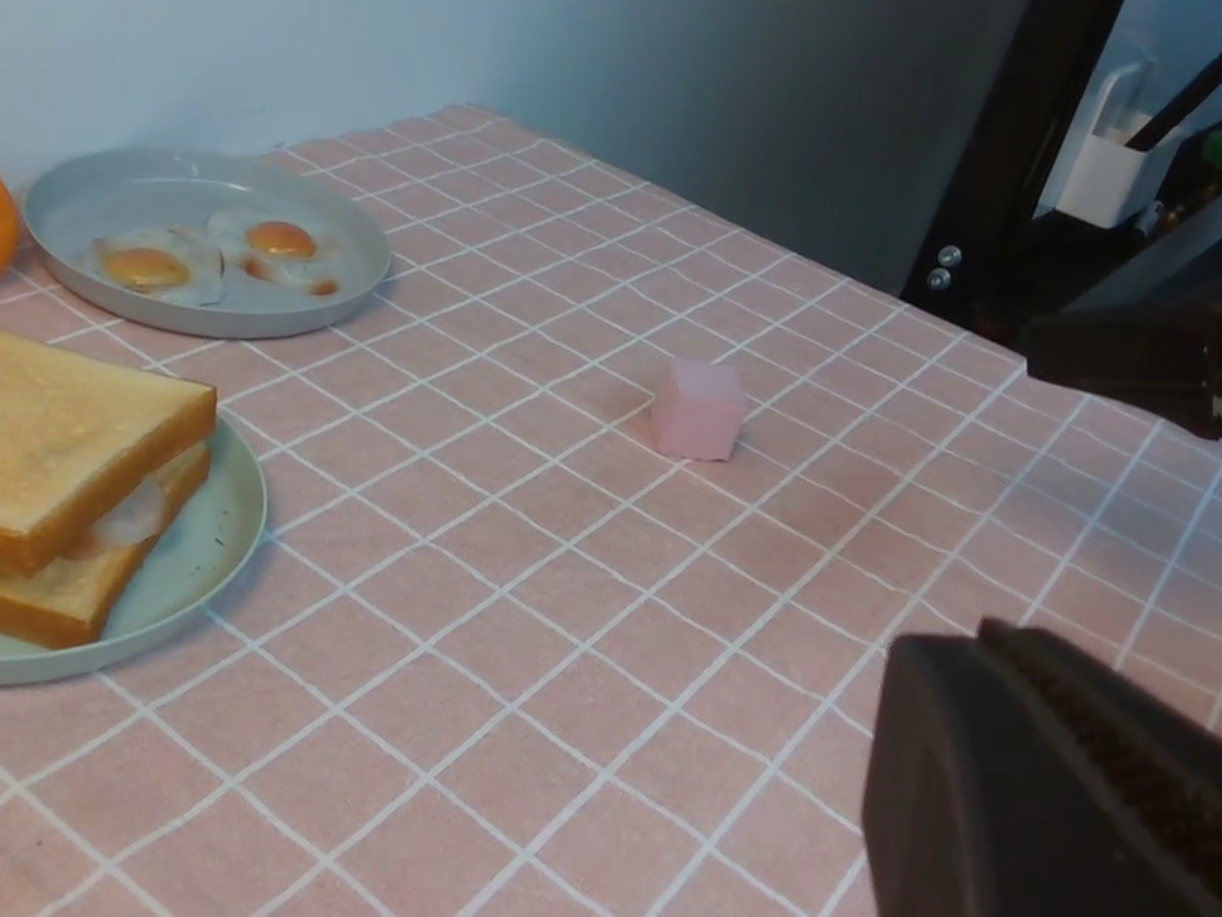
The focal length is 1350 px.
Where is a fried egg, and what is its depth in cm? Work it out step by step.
Position in the image: (276, 247)
Edge pixels: (209, 234), (341, 268)
Span in pixels = sqrt((341 - 209)^2 + (268 - 234)^2) = 136 px
Physical span: about 7.5 cm
Distance from the camera = focal length * physical span / span in pixels = 1350 * 7.5 / 136 = 74.4 cm
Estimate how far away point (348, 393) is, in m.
0.66
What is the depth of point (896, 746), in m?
0.11
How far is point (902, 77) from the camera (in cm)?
162.8
